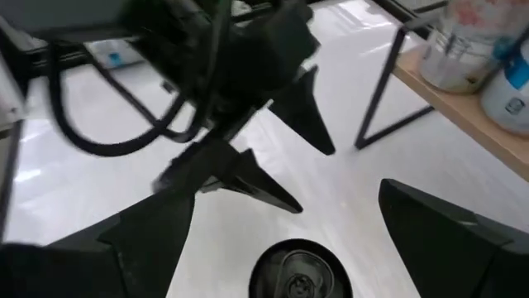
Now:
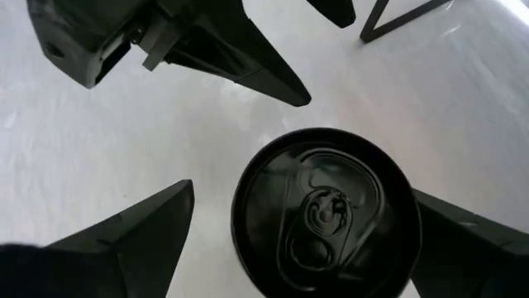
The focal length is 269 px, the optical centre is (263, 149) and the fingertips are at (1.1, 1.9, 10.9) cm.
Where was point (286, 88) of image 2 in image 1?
[287, 201]
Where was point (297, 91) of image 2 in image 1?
[292, 205]
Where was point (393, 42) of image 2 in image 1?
[381, 148]
